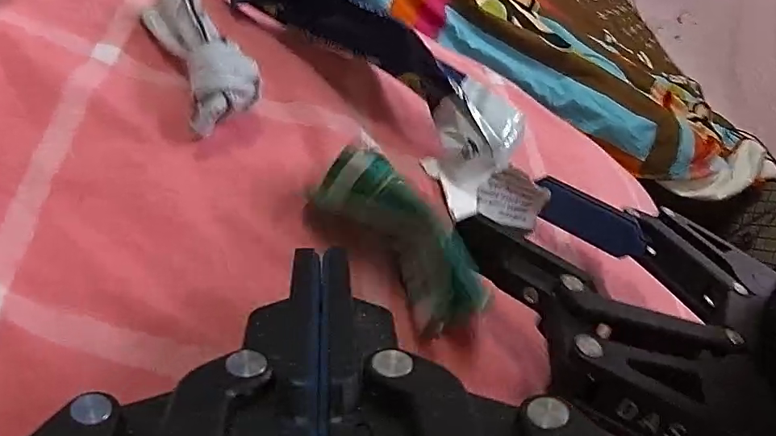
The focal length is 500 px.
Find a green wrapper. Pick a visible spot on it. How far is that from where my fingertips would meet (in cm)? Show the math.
Where the fingertips would meet: at (317, 273), depth ≈ 13.1 cm
Green wrapper: at (360, 187), depth ≈ 15.1 cm
Forward = object depth - fingertip depth = 15.1 - 13.1 = 2.0 cm
Right of the fingertips ≈ 1.3 cm
Down from the fingertips ≈ -2.2 cm
Distance = sqrt(forward^2 + right^2 + down^2) = sqrt(2.0^2 + 1.3^2 + (-2.2)^2) = 3.2 cm
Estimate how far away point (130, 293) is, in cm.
11.4
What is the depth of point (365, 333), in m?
0.092
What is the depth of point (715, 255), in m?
0.158
